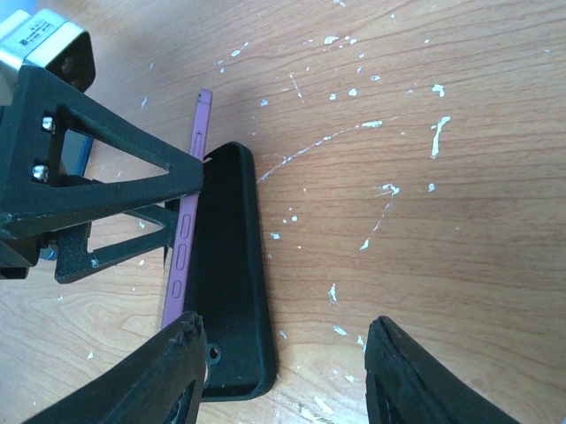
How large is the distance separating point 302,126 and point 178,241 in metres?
0.102

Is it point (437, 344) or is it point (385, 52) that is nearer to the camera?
point (437, 344)

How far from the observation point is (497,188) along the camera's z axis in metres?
0.141

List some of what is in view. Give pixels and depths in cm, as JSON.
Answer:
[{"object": "black case", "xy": [232, 266], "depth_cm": 20.2}]

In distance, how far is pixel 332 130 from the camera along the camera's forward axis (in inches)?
7.64

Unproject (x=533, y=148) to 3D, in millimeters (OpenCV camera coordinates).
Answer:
(100, -25, 137)

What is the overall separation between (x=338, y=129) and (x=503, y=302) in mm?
114

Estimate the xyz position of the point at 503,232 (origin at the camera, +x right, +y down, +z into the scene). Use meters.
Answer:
(0.088, 0.009, 0.136)

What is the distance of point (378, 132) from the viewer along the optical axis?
0.177 m

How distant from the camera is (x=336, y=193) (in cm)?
18.3

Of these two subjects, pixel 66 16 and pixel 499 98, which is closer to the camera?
pixel 499 98

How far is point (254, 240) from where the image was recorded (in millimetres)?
200

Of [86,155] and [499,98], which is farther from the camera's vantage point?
[86,155]

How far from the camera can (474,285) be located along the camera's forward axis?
0.138m

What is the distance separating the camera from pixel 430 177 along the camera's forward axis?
0.158m

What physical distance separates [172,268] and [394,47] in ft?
0.520

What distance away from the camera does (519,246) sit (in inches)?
5.20

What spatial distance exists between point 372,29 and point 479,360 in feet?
0.569
